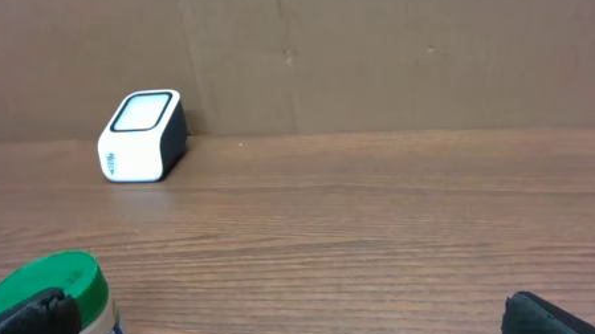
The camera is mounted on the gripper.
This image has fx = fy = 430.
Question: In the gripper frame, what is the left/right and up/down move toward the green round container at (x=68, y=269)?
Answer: Left: 0.150 metres, down: 0.112 metres.

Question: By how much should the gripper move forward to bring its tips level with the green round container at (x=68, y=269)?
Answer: 0.149 metres.

